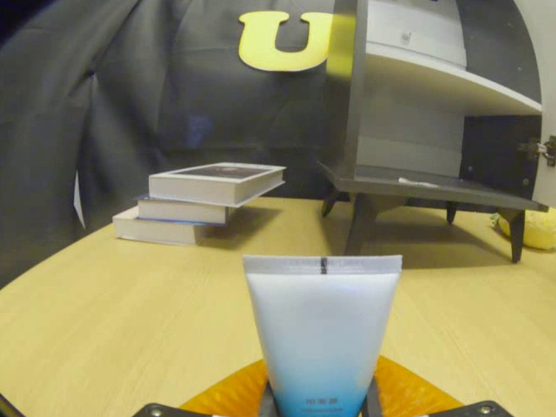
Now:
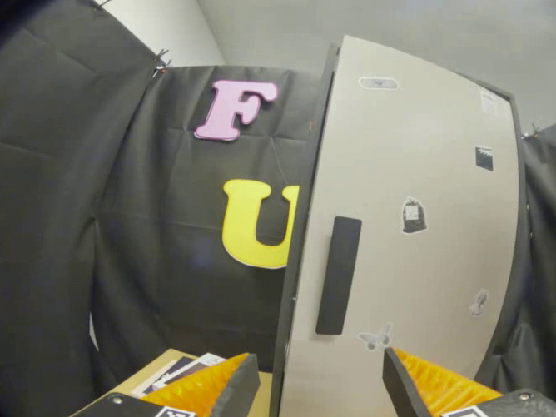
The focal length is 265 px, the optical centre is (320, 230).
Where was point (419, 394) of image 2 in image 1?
on the gripper
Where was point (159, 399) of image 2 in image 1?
on the gripper
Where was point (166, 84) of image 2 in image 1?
out of view
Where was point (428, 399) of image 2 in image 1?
on the gripper
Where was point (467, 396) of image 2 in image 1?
on the gripper
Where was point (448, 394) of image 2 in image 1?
on the gripper
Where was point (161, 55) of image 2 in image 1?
out of view
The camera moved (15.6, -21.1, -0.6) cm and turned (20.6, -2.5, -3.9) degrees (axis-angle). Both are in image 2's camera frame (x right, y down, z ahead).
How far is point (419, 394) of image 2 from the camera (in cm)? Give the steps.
Match in image 1: it moves with the camera, so can't triangulate
Depth ≈ 7.8 cm
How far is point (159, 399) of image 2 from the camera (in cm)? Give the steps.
Match in image 1: it moves with the camera, so can't triangulate
Depth ≈ 7.0 cm
